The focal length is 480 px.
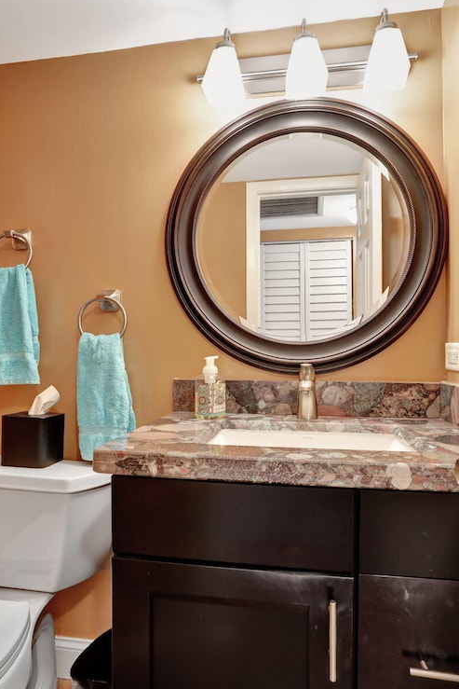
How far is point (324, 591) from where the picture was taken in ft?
2.84

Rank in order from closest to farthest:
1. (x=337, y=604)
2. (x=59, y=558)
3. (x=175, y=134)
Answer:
(x=337, y=604) → (x=59, y=558) → (x=175, y=134)

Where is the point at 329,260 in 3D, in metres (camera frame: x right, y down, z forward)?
(0.30, -0.25, 1.49)

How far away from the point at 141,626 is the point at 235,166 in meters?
1.31

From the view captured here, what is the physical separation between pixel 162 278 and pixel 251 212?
36 cm

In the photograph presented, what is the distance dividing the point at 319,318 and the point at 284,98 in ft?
2.29

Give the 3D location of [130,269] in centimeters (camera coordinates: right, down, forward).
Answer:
(-34, -25, 164)

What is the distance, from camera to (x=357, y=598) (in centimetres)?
86

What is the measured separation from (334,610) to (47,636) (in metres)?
1.08

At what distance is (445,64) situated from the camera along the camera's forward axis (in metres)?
1.45

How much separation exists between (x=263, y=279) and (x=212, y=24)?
82 centimetres

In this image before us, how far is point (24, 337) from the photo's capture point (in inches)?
62.9

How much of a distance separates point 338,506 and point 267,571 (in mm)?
180

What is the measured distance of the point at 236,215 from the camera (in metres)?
1.57

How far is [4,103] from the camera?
1755 millimetres

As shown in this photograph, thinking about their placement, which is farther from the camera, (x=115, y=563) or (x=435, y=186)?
(x=435, y=186)

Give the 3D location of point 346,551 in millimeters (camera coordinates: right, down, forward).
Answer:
(212, 374, 866)

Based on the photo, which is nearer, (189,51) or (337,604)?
(337,604)

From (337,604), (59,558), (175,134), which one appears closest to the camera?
(337,604)

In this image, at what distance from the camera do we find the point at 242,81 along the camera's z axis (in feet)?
5.05

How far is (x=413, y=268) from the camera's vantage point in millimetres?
1454

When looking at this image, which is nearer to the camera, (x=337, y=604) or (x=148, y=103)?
(x=337, y=604)

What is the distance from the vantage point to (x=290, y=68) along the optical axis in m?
1.45
